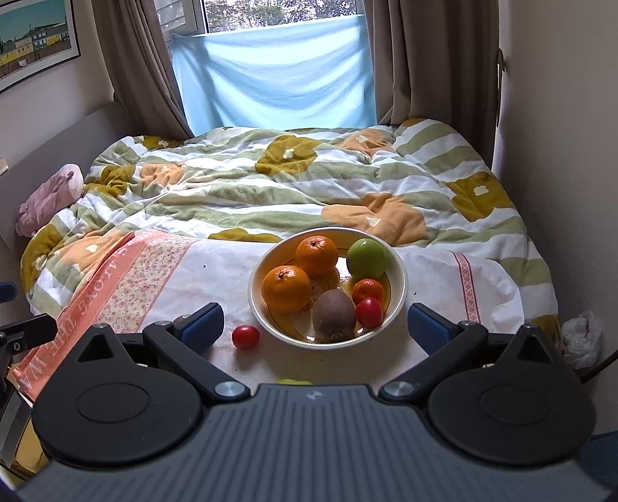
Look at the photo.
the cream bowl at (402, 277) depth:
13.6 in.
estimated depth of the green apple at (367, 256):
14.1 in.
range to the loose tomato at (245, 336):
12.5 in.
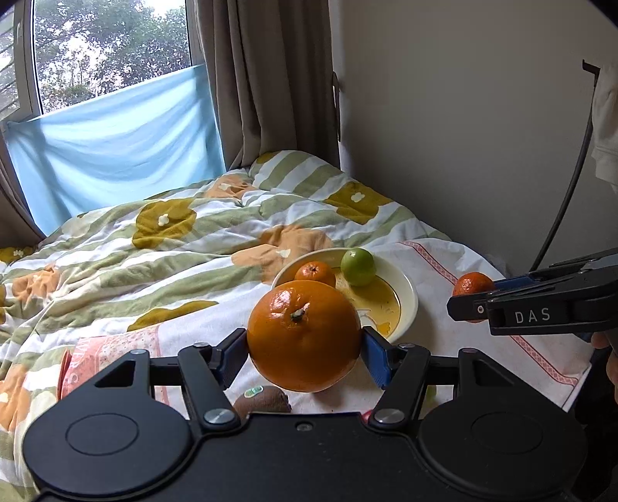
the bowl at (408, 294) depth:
15.2 in.
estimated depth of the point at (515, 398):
2.3 in.
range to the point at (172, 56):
45.4 in.
